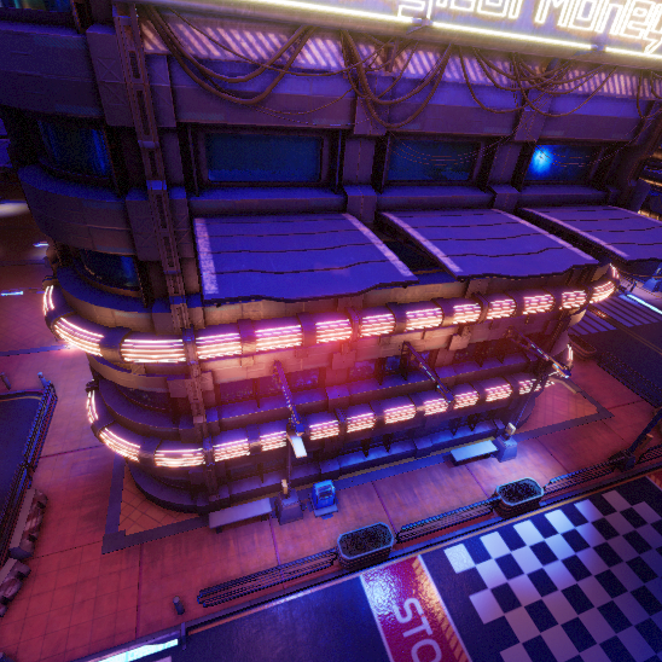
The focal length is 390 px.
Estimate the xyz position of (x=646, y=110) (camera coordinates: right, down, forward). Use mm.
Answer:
(10070, -7007, 12284)

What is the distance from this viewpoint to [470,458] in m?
19.8

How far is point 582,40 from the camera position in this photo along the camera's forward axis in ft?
30.5

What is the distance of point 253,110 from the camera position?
29.2ft

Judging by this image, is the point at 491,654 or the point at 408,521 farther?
the point at 408,521

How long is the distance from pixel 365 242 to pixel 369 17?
4090 mm

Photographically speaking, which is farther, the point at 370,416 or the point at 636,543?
the point at 636,543

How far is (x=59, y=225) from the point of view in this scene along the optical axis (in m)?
9.77

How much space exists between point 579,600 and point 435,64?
1910 centimetres

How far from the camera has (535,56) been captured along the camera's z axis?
9.78 metres

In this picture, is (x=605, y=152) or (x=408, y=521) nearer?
(x=605, y=152)

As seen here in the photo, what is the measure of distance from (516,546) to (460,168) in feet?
50.8

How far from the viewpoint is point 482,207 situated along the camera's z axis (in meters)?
12.3

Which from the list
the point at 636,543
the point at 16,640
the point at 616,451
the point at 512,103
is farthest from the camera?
the point at 616,451

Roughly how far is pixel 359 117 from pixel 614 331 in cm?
3220

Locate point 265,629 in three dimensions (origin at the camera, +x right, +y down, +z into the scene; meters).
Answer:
(-2.29, 10.47, 13.32)

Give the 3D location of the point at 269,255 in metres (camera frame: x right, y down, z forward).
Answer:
(-1.24, -1.53, 7.95)

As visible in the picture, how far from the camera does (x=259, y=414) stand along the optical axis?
1438cm

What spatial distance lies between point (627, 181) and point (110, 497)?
77.8 ft

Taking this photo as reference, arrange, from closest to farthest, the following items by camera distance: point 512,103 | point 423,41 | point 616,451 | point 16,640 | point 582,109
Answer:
point 423,41 → point 512,103 → point 582,109 → point 16,640 → point 616,451

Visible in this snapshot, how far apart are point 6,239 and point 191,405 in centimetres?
3704

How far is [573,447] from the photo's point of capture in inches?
820

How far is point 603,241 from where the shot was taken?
1032 centimetres
